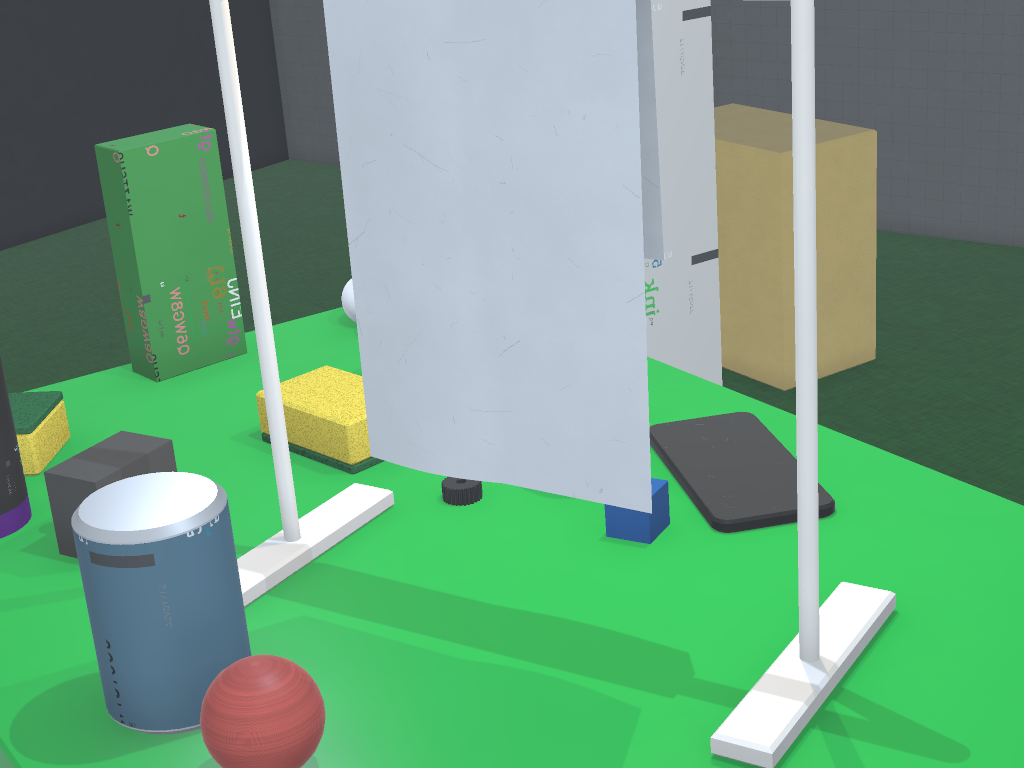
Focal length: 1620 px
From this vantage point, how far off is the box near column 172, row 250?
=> Close to 1237 mm.
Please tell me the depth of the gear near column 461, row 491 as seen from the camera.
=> Looks like 1003 mm.
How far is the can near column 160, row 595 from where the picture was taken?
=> 757 mm from the camera.
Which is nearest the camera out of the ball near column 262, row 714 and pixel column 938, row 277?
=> The ball near column 262, row 714 is closer to the camera.
